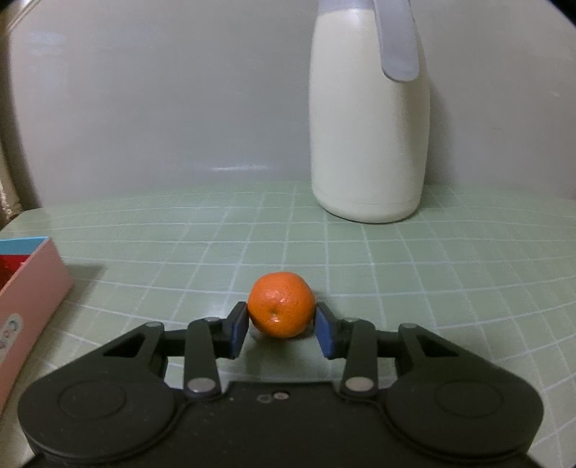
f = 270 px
Using a depth slice that isolates whichever of the tall cream thermos jug and the small orange mandarin near [281, 304] is nearer, would the slice contain the small orange mandarin near [281, 304]? yes
A crop window is centered on the small orange mandarin near [281, 304]. To re-center it on the tall cream thermos jug, which way should it slide, right or left? right
With y measured downward from the top of the image, whose center has the lower y number, the tall cream thermos jug or the small orange mandarin near [281, 304]? the tall cream thermos jug
Considering only the small orange mandarin near [281, 304] and the tall cream thermos jug, is the tall cream thermos jug in the background or the foreground? the background
If you tore the picture into two strips with a vertical tear separating the tall cream thermos jug from the small orange mandarin near [281, 304], which strip would the tall cream thermos jug be on, the right or left strip? right
